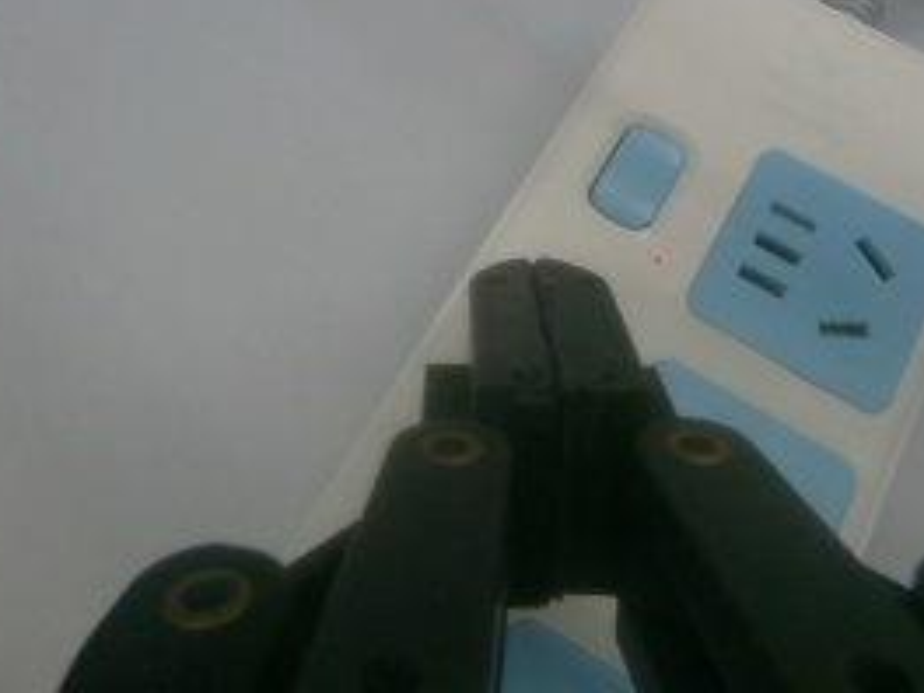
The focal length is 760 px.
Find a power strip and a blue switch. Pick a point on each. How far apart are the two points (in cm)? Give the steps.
Power strip: at (771, 173), depth ≈ 12.7 cm
Blue switch: at (638, 176), depth ≈ 12.6 cm
Offset in the image plane ≈ 2.2 cm
Depth offset = 12.7 − 12.6 = 0.1 cm
Distance = √(offset in the image plane² + depth offset²) = √(2.2² + 0.1²) = 2.2 cm
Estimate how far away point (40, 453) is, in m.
0.14
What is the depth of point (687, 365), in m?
0.12
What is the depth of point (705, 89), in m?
0.13
